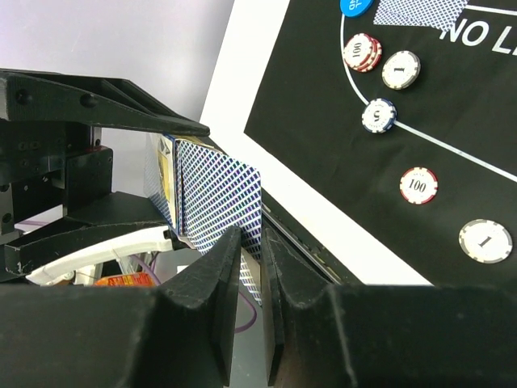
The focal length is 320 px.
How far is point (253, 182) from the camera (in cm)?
13.5
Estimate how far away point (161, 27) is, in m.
0.617
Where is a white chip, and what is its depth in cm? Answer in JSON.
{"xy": [485, 240], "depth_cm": 29.2}
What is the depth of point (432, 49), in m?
0.335
